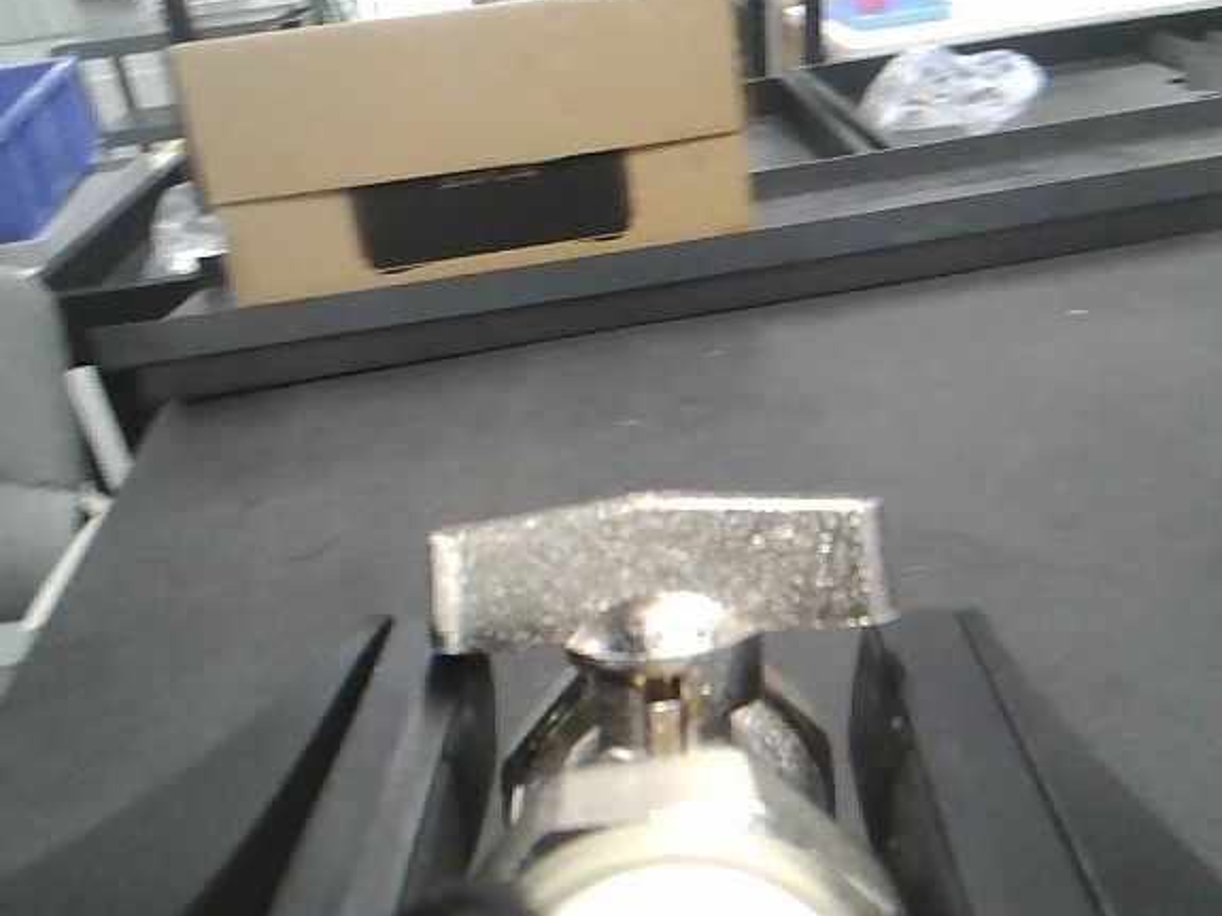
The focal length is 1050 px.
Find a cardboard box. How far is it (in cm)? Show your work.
Pixel: (385, 151)
Endpoints: (199, 176), (743, 105)
Apparent span = sqrt((743 - 199)^2 + (176 - 105)^2) = 549 px
Real span ≈ 46.5 cm
Distance = focal length * real span / apparent span = 1050 * 46.5 / 549 = 88.9 cm
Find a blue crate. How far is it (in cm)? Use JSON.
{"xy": [49, 134], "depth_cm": 155.6}
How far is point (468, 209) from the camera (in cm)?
93.2
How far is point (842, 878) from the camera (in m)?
0.08
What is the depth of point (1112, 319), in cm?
91.7
